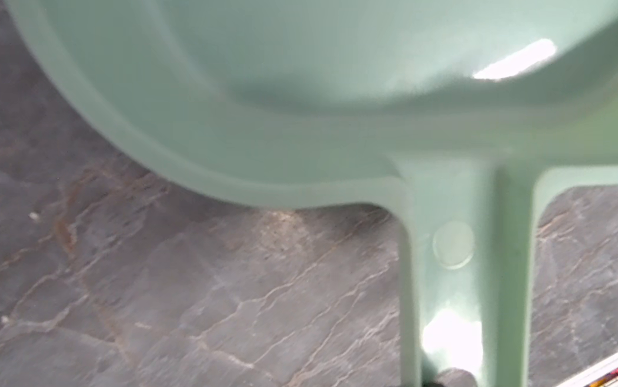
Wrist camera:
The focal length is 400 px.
Operator: How much further from the lens than the spot at pixel <495, 198> is the spot at pixel <24, 198>?
(a) 0.02 m (b) 0.04 m
Robot: (b) 0.04 m
Operator: At what distance from the camera does the spot at pixel <310, 270> appear?
(a) 0.13 m (b) 0.25 m
Robot: (a) 0.13 m
Operator: depth from camera for the spot at pixel <602, 85>
(a) 0.15 m (b) 0.09 m
Robot: (b) 0.09 m
